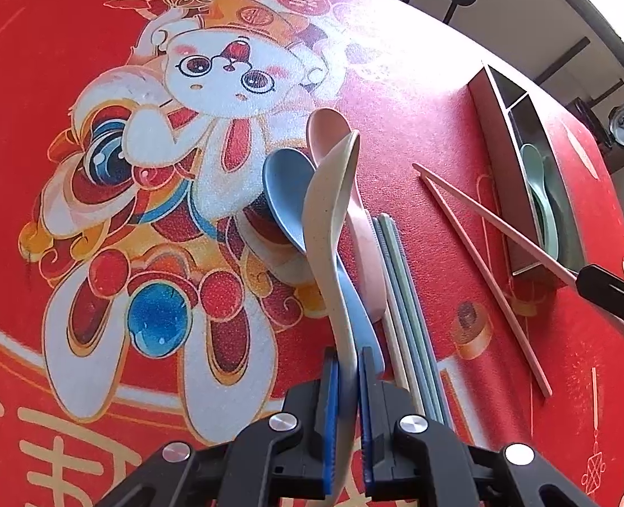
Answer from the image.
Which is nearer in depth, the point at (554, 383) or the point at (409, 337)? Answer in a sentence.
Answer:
Of the two, the point at (554, 383) and the point at (409, 337), the one nearest the camera is the point at (409, 337).
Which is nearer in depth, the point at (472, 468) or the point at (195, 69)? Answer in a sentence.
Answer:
Of the two, the point at (472, 468) and the point at (195, 69), the one nearest the camera is the point at (472, 468).
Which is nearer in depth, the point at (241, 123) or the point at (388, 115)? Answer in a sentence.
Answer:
Of the two, the point at (241, 123) and the point at (388, 115), the one nearest the camera is the point at (241, 123).
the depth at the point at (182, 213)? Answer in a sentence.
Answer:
The camera is separated from the point at (182, 213) by 19.0 cm.
